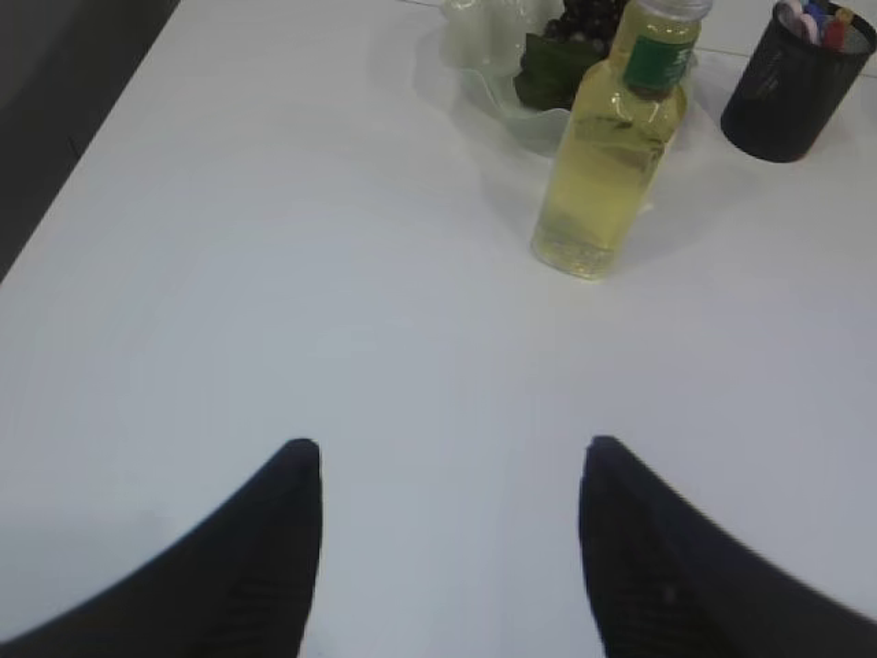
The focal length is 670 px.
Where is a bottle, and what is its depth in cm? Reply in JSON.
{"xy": [628, 108], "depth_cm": 37.4}
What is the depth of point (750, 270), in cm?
49.1
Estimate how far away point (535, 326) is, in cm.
44.3
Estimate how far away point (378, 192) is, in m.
0.507
